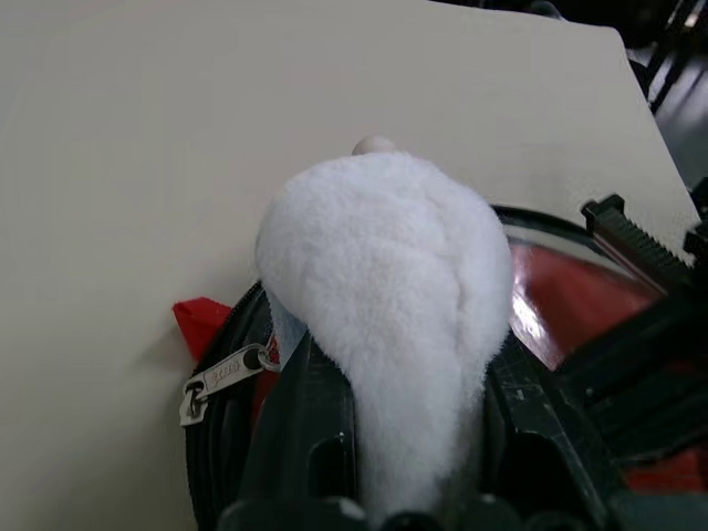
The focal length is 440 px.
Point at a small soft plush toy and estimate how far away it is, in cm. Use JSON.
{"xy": [382, 254], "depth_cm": 6.8}
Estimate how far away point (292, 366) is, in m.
0.069
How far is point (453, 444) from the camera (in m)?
0.061
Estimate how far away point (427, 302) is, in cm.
6.4
